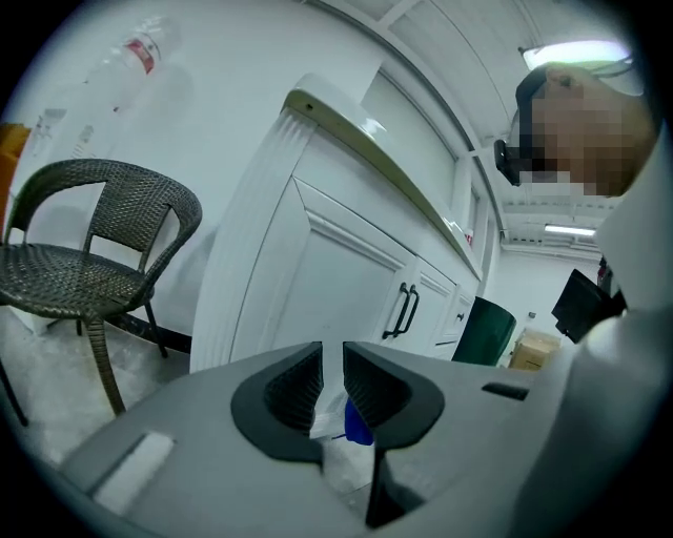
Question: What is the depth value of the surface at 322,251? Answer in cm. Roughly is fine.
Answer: roughly 22 centimetres

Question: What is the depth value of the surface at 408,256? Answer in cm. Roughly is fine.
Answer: roughly 32 centimetres

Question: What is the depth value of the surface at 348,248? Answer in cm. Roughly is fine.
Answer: roughly 24 centimetres

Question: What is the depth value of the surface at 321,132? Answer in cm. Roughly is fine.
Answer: roughly 19 centimetres

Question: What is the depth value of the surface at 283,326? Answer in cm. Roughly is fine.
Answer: roughly 21 centimetres

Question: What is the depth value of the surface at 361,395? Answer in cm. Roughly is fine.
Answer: roughly 9 centimetres

